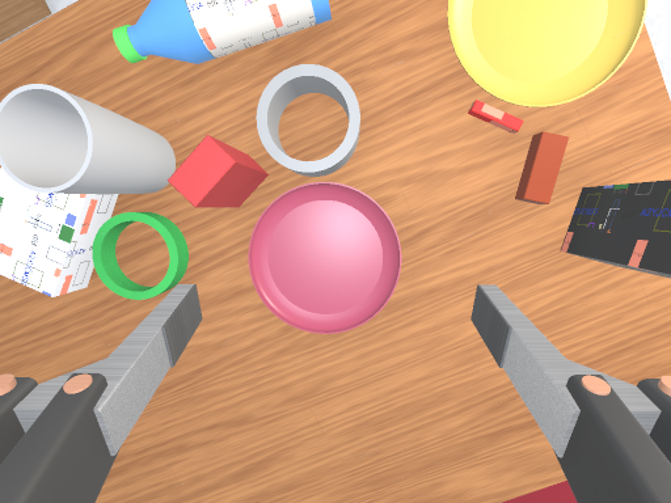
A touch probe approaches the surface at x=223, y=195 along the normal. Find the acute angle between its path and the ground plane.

0°

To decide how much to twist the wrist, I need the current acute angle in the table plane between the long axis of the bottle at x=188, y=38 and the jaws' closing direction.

16°

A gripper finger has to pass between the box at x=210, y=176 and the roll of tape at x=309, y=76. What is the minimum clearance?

0.019m

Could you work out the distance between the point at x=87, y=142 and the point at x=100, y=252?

0.113m

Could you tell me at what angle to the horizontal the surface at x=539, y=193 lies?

1°

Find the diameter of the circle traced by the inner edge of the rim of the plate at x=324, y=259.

0.160m

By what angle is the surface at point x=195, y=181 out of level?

0°

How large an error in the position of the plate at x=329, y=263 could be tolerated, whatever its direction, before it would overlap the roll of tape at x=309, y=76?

0.007m

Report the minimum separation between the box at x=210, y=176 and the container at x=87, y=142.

0.047m

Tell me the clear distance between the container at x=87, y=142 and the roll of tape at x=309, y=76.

0.103m

